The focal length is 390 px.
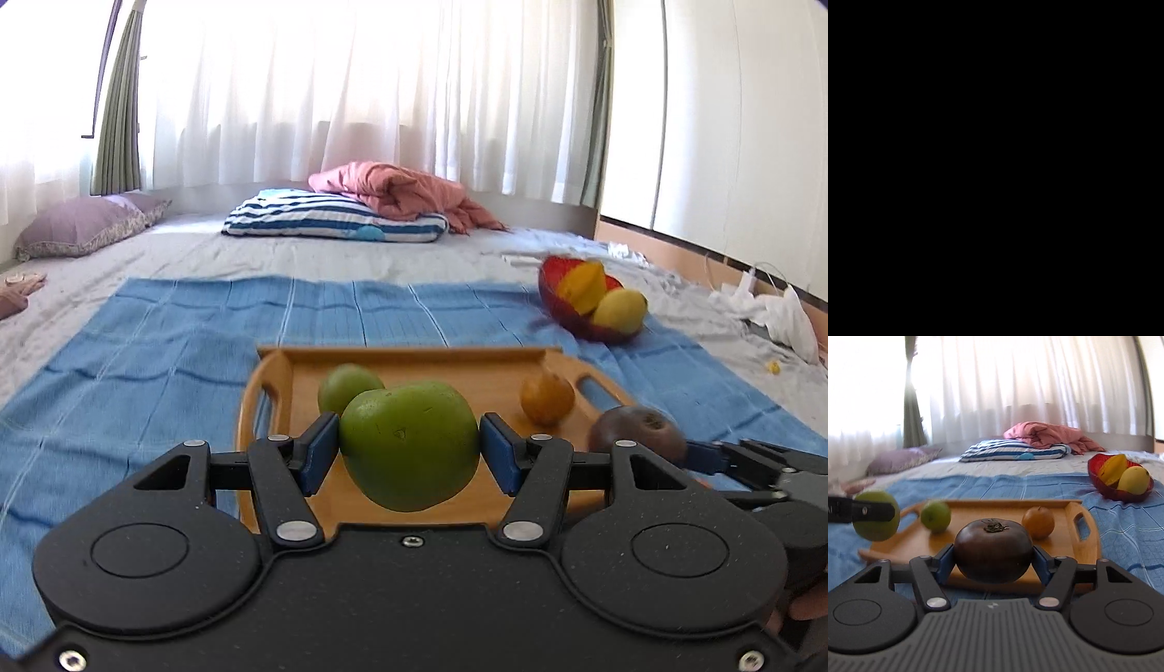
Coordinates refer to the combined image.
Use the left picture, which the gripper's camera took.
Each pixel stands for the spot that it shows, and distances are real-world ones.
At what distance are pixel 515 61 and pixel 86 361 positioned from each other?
1.984 meters

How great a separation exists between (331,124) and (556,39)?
125.3cm

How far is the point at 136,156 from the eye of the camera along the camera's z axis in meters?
1.227

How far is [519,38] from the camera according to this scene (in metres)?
1.463

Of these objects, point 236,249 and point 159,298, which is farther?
point 236,249

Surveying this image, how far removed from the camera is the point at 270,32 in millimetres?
1236

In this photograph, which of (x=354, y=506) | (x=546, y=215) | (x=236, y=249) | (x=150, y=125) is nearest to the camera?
(x=354, y=506)

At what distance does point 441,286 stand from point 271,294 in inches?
11.95

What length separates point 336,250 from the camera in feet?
3.275

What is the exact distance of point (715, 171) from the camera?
3.298ft

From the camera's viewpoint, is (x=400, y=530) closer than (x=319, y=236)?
Yes

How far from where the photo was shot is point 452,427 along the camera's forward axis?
131 mm

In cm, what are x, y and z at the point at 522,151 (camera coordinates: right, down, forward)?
(53.7, -85.9, 170.7)

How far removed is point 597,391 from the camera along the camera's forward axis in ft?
1.337

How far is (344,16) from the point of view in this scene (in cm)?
127.8

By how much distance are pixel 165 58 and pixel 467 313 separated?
68.88 inches

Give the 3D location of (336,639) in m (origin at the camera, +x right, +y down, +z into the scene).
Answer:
(-0.010, 0.041, 0.037)

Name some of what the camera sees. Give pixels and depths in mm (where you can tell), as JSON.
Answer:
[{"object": "blue cloth", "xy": [155, 352], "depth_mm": 398}, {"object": "large green fruit", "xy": [409, 445], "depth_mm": 126}, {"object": "striped pillow", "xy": [331, 219], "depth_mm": 1123}, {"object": "wooden tray", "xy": [466, 369], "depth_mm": 447}, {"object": "pink blanket", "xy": [404, 188], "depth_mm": 1167}, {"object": "purple pillow", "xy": [78, 228]}]
